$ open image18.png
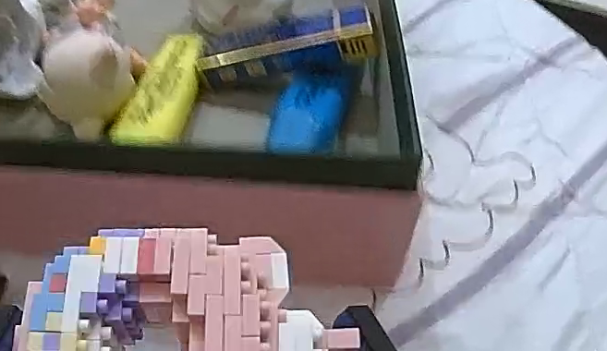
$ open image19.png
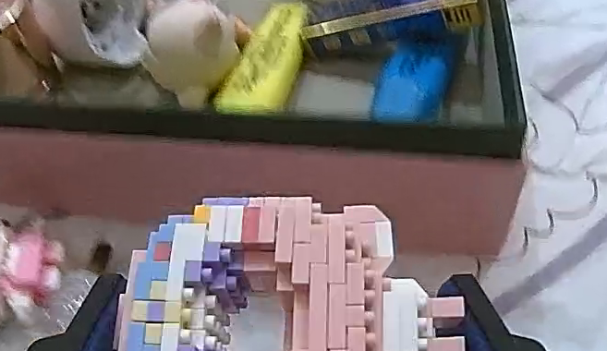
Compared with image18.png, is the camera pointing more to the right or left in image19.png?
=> Left
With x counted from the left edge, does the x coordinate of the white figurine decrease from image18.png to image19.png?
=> No
